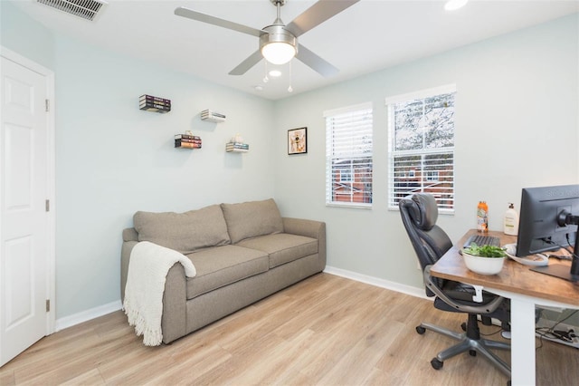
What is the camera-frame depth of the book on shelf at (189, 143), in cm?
306.2
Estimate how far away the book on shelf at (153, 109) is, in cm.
279.2
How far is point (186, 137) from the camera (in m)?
3.055
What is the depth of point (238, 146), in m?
3.606
